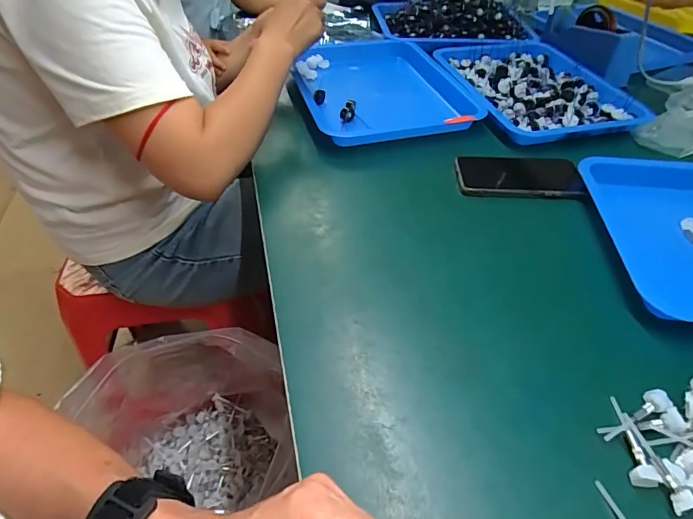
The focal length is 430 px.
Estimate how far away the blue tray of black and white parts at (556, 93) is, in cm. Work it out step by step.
Opposite edges: (433, 55), (652, 116)
True size parallel to the image plane ≈ 40.1 cm
Size in pixels = √((652 − 433)² + (116 − 55)²) = 227 px
Distance from the camera = focal length × true size / size in pixels = 430 × 40.1 / 227 = 76.0 cm
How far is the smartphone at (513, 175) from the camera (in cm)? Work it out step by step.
Opposite edges: (456, 177), (582, 179)
True size parallel to the image plane ≈ 16.8 cm
Size in pixels = √((582 − 456)² + (179 − 177)²) = 126 px
Distance from the camera = focal length × true size / size in pixels = 430 × 16.8 / 126 = 57.3 cm
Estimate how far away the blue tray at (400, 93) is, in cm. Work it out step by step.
Opposite edges: (318, 128), (486, 109)
True size parallel to the image plane ≈ 29.0 cm
Size in pixels = √((486 − 318)² + (128 − 109)²) = 169 px
Distance from the camera = focal length × true size / size in pixels = 430 × 29.0 / 169 = 73.8 cm
